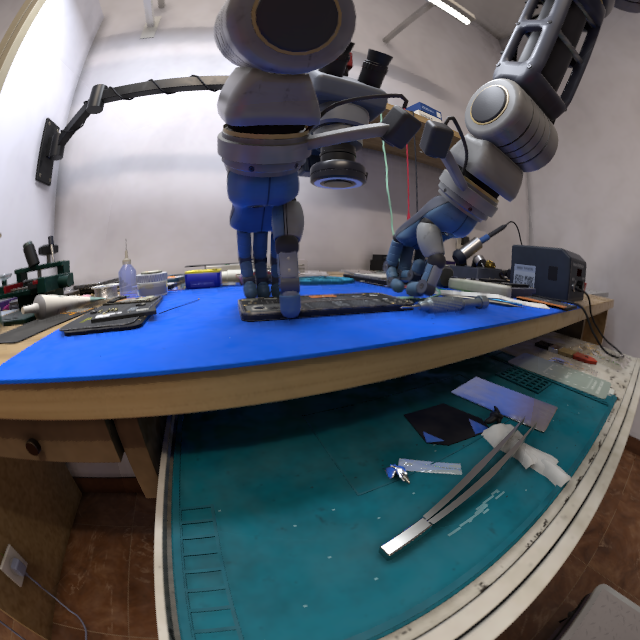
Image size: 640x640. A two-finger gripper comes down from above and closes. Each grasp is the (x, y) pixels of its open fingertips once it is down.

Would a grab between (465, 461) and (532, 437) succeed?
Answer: No

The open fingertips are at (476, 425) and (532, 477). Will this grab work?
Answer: Yes

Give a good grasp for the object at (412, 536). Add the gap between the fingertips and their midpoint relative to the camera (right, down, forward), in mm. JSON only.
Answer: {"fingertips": [[462, 459], [498, 503]], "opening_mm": 47, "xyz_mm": [103, 104, 139]}

